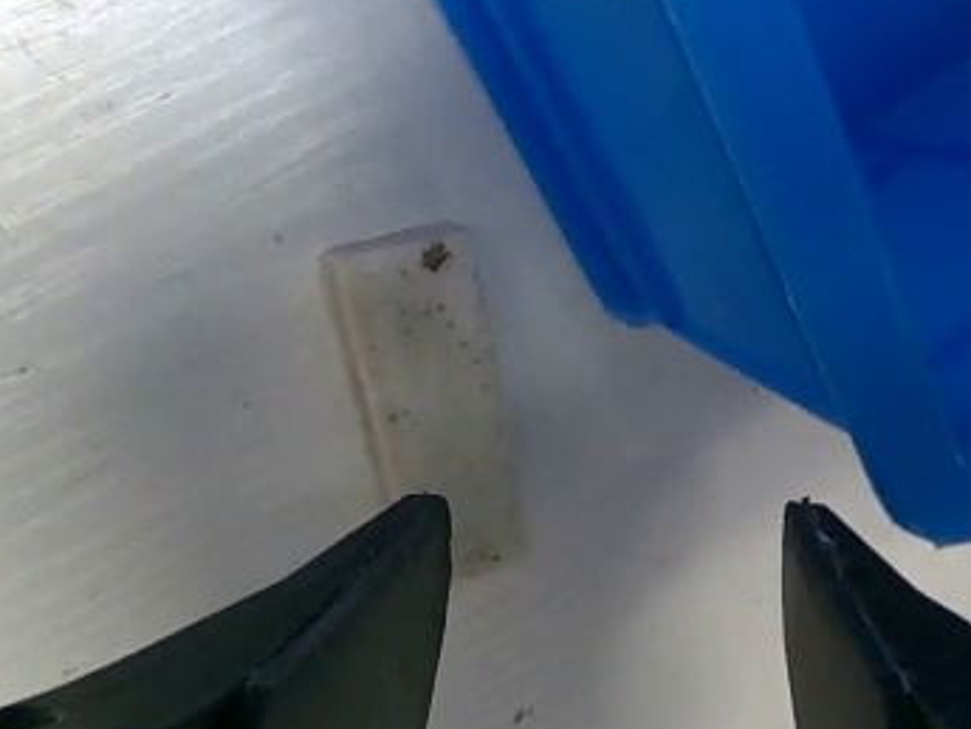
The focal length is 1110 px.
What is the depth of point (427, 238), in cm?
15.7
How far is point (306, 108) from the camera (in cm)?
15.4
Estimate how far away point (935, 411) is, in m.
0.108
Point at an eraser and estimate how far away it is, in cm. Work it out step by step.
Pixel: (424, 388)
Endpoints: (390, 235), (478, 574)
Size in pixels = sqrt((478 - 390)**2 + (574 - 235)**2) = 350 px
Physical size ~ 5.5 cm
Depth = focal length * physical size / size in pixels = 1110 * 5.5 / 350 = 17.4 cm
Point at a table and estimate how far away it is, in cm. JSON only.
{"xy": [52, 49], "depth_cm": 13.9}
